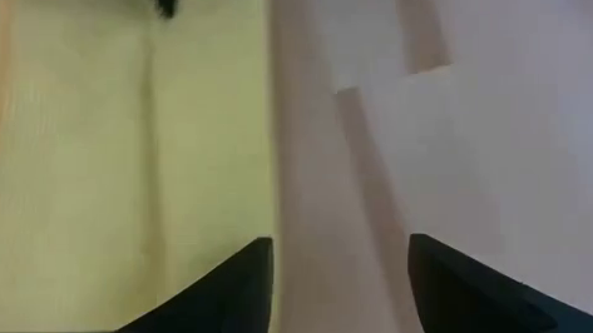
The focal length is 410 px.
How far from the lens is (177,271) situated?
0.14 meters

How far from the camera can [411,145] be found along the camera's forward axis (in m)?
0.14

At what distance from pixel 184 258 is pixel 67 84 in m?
0.07

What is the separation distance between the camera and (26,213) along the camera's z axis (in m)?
0.14

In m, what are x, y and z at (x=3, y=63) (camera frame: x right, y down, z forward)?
(-0.105, -0.037, 0.147)

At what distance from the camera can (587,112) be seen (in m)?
0.14

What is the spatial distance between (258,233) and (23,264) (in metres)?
0.08

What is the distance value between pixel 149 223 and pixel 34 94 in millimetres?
62

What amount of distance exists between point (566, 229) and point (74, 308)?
17.1cm

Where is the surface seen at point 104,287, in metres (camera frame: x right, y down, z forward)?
(-0.065, 0.041, 0.136)

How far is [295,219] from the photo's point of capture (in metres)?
0.14

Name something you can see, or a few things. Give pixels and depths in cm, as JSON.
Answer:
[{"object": "towel", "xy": [122, 168], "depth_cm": 14.1}]

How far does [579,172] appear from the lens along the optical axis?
141 mm

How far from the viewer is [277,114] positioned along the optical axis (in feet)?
0.48

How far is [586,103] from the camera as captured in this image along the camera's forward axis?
144 millimetres
